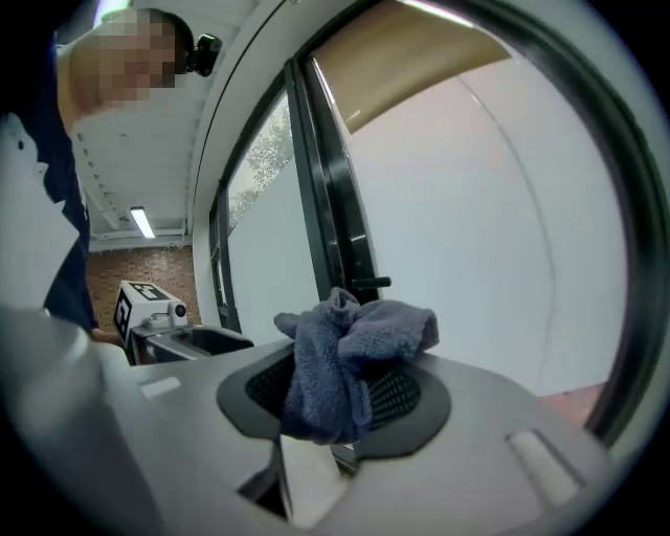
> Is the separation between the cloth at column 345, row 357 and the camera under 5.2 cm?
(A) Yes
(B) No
(B)
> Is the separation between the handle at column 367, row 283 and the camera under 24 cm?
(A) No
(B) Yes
(A)
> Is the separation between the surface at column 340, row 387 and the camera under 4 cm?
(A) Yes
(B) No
(B)
